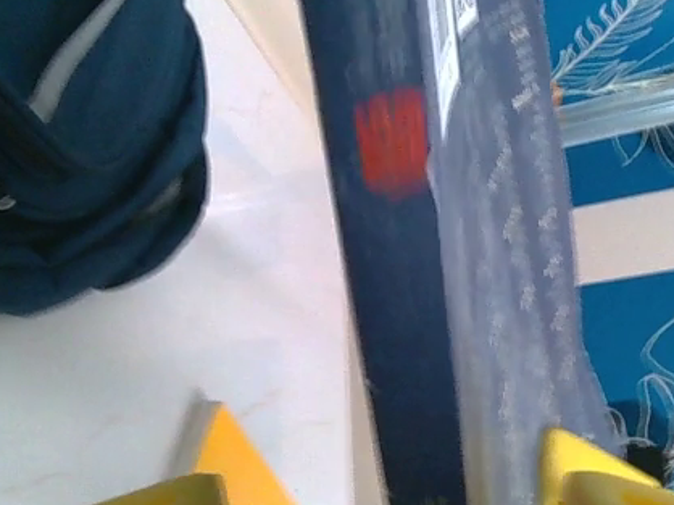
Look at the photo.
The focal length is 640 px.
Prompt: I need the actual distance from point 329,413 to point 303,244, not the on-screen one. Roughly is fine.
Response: 0.19 m

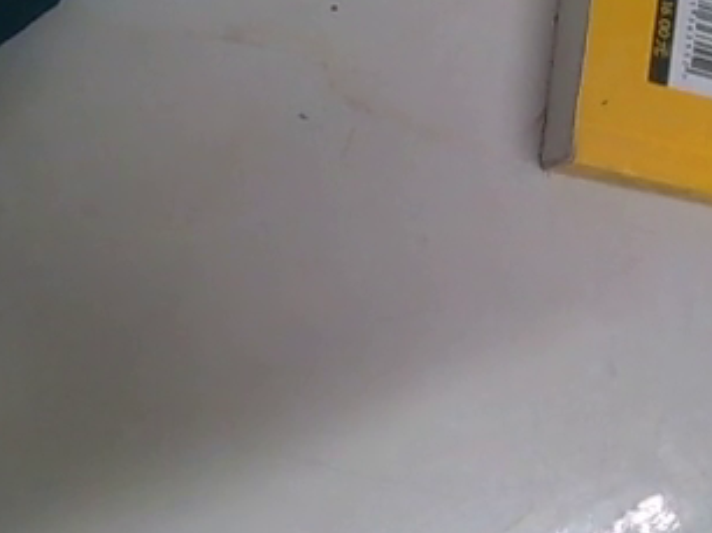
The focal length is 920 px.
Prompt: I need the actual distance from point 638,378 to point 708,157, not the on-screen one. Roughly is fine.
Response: 0.05 m

